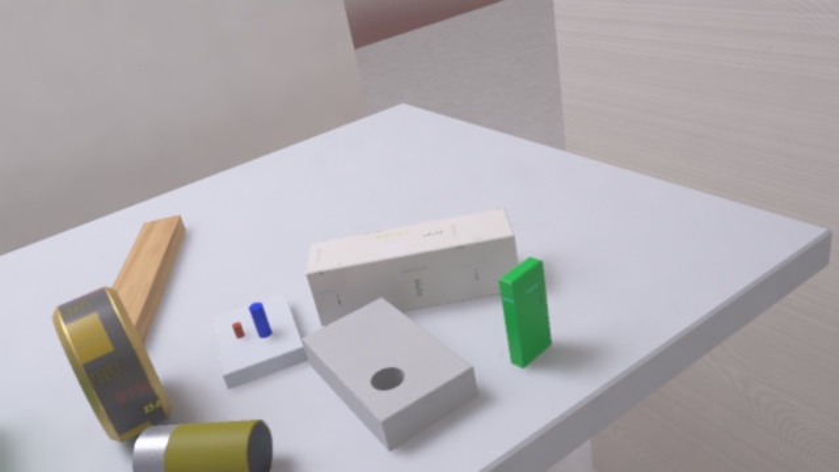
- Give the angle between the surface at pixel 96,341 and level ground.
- approx. 41°
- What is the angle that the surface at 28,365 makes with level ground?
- approx. 0°
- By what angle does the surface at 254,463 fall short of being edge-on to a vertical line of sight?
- approx. 0°
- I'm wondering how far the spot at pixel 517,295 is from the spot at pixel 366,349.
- approx. 9 cm
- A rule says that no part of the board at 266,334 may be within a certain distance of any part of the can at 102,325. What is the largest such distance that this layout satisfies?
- approx. 3 cm
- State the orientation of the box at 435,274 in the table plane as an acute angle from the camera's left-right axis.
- approx. 3°
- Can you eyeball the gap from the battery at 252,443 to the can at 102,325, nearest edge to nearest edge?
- approx. 1 cm
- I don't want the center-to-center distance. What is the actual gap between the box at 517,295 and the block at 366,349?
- approx. 3 cm
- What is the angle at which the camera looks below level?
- approx. 28°
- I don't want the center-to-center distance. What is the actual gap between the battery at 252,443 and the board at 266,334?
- approx. 5 cm
